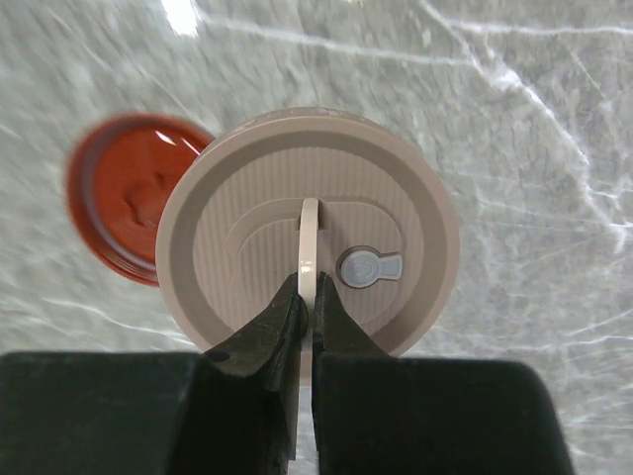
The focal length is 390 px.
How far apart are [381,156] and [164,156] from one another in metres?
0.169

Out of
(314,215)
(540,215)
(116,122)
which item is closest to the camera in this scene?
(314,215)

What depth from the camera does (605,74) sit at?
23.2cm

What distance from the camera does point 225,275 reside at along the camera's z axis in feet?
0.499

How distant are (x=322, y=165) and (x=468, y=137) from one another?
0.492 feet

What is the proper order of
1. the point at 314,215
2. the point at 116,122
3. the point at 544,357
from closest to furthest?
the point at 314,215 < the point at 116,122 < the point at 544,357

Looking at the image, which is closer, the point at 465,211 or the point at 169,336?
the point at 465,211

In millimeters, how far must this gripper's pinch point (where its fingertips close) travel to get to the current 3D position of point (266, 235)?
25

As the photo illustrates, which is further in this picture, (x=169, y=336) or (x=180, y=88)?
(x=169, y=336)

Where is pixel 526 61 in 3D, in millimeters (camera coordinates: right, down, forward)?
(122, -104, 231)

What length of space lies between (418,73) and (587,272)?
0.189 meters

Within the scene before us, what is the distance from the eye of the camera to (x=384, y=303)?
154 millimetres

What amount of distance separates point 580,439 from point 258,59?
0.404 m

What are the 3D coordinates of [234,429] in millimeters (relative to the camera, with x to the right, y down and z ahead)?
(-11, 23, 46)

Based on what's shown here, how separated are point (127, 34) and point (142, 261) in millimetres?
147

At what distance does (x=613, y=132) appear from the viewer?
0.801ft

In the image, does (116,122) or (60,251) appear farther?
(60,251)

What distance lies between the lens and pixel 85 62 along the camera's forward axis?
237 mm

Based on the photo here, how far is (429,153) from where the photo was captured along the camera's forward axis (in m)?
0.252

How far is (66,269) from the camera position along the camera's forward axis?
0.950ft

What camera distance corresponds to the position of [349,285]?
0.483 feet

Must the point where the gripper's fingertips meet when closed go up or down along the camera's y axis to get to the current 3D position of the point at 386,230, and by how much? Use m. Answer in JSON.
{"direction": "up", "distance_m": 0.020}

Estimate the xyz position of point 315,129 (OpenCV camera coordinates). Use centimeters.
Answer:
(-0.3, -3.5, 12.7)

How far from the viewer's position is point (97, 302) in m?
0.299

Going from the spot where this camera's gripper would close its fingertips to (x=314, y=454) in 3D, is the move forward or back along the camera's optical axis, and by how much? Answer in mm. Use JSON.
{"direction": "back", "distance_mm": 90}

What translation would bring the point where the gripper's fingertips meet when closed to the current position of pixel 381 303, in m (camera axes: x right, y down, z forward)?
(0.028, 0.008, 0.004)

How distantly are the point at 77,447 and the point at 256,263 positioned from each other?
119 millimetres
